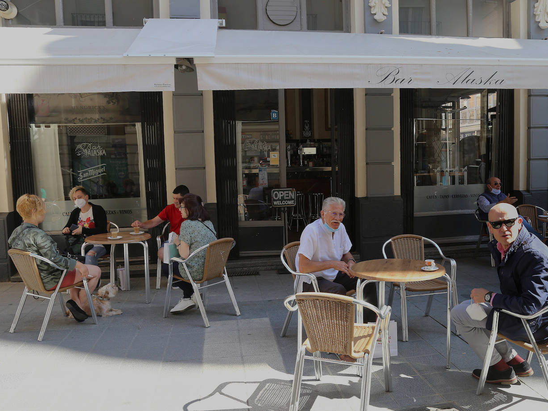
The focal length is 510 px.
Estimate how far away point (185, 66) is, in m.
5.512
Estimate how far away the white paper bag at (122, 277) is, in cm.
629.7
